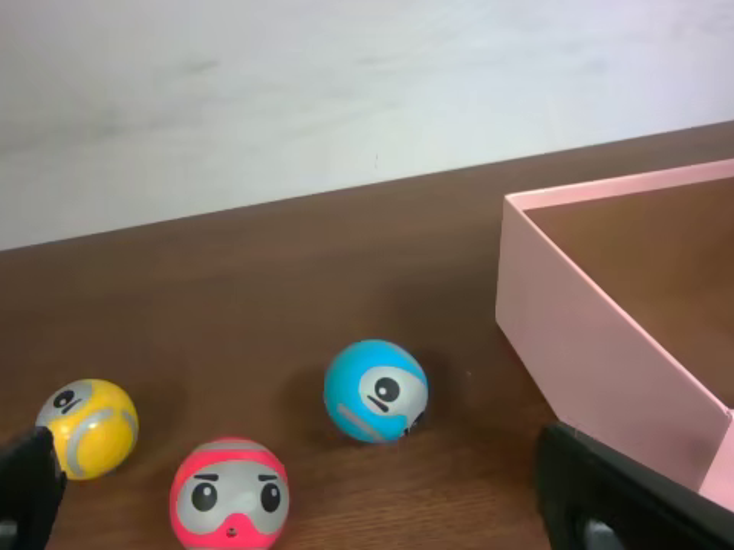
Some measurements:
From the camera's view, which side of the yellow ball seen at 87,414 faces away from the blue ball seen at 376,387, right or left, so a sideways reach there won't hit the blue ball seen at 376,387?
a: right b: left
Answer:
b
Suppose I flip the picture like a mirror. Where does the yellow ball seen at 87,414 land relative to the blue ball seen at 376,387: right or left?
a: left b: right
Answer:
b
